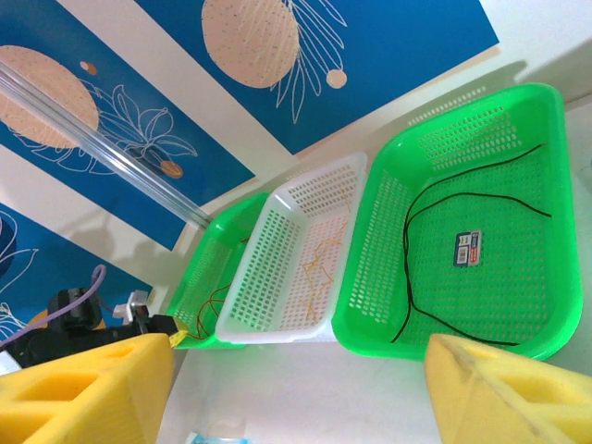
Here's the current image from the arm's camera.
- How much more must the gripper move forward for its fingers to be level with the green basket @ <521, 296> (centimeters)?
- 26.3 centimeters more.
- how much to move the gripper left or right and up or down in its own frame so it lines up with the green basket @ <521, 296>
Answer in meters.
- To center the green basket @ <521, 296> on the tool axis, the gripper moves 0.255 meters right and 0.188 meters down.
